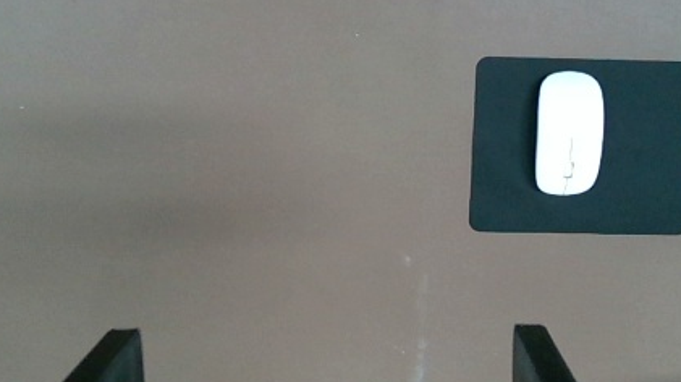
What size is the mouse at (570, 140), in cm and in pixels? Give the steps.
Actual size ≈ 11.0 cm
Edge pixels: (570, 72), (570, 195)
Size in pixels = 195 − 72 = 123 px
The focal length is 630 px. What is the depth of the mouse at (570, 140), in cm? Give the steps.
Depth = focal length × actual size / size in pixels = 630 × 11.0 / 123 = 56.3 cm
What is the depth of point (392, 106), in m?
0.564
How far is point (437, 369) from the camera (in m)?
0.602
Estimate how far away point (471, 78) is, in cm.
56.1
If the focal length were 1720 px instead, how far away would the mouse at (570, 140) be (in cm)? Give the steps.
Depth = focal length × actual size / size in pixels = 1720 × 11.0 / 123 = 153.8 cm
